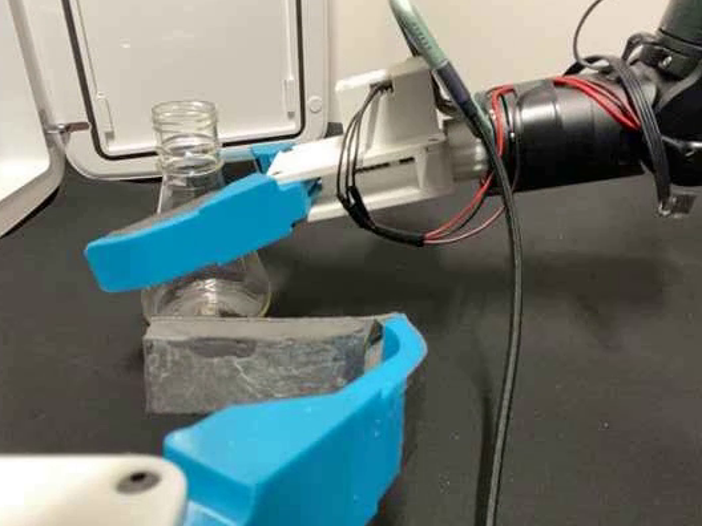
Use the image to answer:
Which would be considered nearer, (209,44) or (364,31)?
(209,44)

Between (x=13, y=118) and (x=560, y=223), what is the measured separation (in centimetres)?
48.7

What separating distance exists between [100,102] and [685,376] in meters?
0.510

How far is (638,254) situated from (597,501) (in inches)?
9.81

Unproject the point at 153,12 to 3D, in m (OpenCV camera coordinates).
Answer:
(-0.178, -0.226, 0.536)

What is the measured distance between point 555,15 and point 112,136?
0.464 metres

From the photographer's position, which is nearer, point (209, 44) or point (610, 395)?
point (610, 395)

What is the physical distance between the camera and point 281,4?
578mm

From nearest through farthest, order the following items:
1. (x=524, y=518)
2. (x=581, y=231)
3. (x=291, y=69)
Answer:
(x=524, y=518)
(x=581, y=231)
(x=291, y=69)

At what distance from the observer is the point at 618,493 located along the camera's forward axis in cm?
26.5

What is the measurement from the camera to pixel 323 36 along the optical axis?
2.005ft

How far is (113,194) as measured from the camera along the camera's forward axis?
558mm

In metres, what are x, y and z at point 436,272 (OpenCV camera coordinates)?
(0.062, 0.007, 0.431)

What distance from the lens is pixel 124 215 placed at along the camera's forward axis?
0.516 metres

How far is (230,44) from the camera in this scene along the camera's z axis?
574 mm

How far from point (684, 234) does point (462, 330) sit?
9.20 inches

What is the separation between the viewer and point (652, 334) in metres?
0.368

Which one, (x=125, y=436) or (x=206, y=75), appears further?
(x=206, y=75)

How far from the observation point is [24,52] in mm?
508

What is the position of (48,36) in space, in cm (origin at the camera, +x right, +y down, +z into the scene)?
(-26.1, -19.6, 51.0)

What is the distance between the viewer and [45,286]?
1.344 ft

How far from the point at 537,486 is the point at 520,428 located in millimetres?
35

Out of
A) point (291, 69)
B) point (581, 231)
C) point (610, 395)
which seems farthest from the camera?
point (291, 69)
